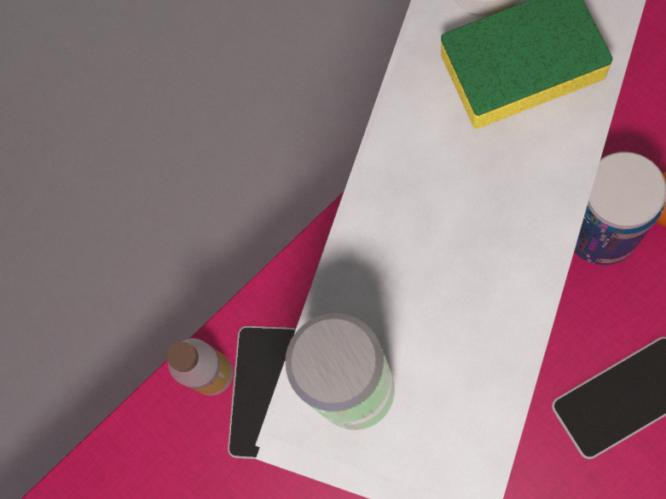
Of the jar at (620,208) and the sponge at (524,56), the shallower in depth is the sponge.
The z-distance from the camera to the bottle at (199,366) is 98.7 centimetres.
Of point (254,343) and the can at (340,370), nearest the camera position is the can at (340,370).
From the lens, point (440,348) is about 62.9 centimetres away.
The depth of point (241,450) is 106.3 centimetres.
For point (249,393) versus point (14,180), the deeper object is point (14,180).
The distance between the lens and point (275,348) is 109.0 centimetres.
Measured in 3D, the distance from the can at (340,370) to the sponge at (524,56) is 27.7 centimetres.
